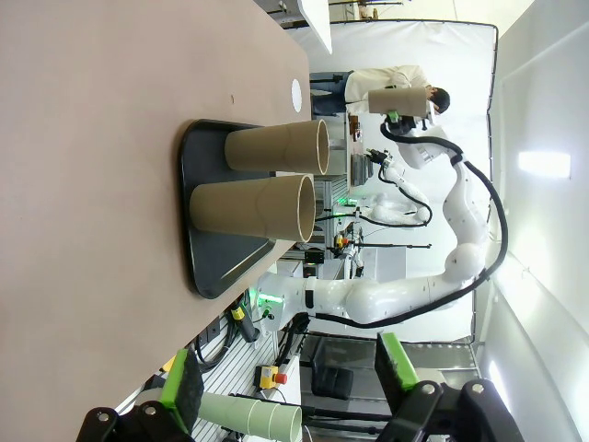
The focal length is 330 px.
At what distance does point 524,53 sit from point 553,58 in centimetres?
59.0

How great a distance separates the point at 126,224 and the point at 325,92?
2360 millimetres

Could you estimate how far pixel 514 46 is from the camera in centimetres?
266.5

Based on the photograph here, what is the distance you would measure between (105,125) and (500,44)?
436.6cm

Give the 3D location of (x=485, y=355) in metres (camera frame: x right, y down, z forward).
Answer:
(2.315, 1.503, 3.269)

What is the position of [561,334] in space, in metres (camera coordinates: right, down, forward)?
(2.174, 0.848, 1.925)

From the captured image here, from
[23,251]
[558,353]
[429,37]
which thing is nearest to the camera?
[23,251]

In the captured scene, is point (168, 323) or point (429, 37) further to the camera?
point (429, 37)

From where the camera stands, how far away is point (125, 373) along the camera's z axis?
319mm

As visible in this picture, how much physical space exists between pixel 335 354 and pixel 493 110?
320.3 cm

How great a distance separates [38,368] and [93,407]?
0.09 metres

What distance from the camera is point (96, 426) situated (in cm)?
7.6

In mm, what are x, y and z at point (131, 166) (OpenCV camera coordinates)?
(-171, -67, 331)

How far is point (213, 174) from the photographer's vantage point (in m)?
0.51

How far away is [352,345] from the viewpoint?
3.18 metres

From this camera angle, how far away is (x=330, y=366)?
9.291 feet

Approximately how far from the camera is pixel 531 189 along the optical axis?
262.5 cm

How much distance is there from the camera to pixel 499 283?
10.468ft

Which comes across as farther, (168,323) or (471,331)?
(471,331)

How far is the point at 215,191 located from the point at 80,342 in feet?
0.82

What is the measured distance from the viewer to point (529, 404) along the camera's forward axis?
214.9 cm

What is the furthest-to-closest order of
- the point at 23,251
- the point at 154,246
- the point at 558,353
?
the point at 558,353 → the point at 154,246 → the point at 23,251

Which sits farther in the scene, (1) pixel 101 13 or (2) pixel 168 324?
(2) pixel 168 324
